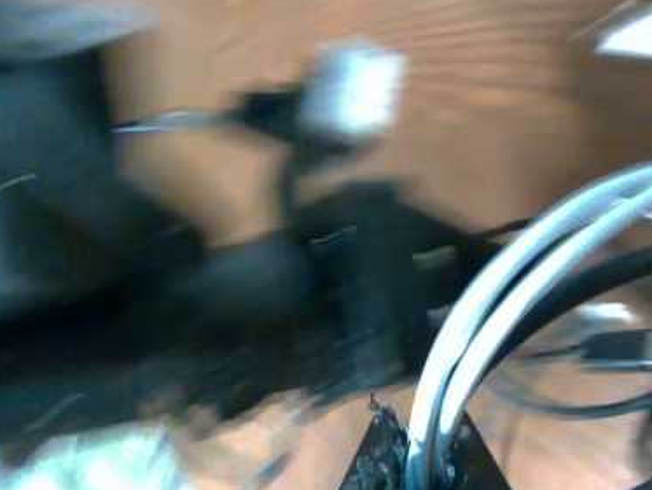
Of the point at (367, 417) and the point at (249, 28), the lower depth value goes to the point at (367, 417).
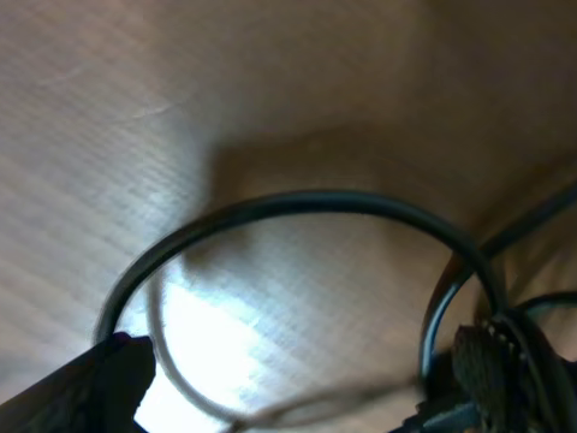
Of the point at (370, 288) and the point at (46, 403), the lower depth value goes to the point at (46, 403).
